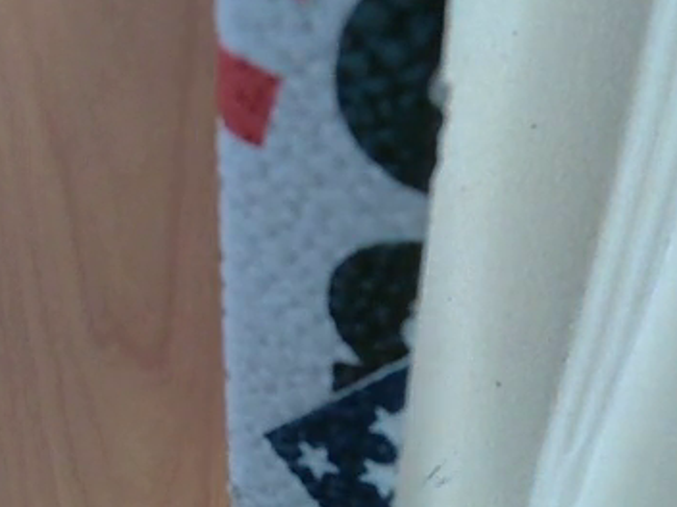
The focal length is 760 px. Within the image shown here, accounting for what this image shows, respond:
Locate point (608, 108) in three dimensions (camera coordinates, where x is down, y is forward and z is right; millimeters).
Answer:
(-21, 112, 38)

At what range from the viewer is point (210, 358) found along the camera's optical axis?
0.18 m

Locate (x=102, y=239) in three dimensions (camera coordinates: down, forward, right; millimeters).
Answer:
(-3, 176, -56)

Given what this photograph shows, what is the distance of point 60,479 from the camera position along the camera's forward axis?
0.675 ft

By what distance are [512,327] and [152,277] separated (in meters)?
0.09

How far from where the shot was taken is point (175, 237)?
0.555 ft

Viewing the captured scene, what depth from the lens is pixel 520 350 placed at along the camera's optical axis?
0.12 meters

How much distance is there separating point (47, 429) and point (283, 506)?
0.17 meters

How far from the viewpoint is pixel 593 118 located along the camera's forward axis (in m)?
0.11

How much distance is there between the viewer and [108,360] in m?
0.19

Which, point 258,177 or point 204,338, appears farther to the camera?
point 204,338

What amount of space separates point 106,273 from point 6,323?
39 mm

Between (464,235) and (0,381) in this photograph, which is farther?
(0,381)

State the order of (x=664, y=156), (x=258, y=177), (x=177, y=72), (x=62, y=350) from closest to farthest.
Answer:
1. (x=258, y=177)
2. (x=664, y=156)
3. (x=177, y=72)
4. (x=62, y=350)

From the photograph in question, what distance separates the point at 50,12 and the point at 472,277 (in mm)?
111

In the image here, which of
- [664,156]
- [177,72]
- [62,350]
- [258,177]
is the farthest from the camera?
[62,350]

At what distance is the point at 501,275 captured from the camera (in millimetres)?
117

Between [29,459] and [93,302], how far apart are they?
0.06 meters

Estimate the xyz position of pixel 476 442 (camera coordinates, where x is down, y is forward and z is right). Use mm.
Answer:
(31, 124, 22)

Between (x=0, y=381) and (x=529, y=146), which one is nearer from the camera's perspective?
(x=529, y=146)

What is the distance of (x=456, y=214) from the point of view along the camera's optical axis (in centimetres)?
11.3

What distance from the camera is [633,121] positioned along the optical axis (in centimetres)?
11.2

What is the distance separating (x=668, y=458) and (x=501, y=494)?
0.087ft
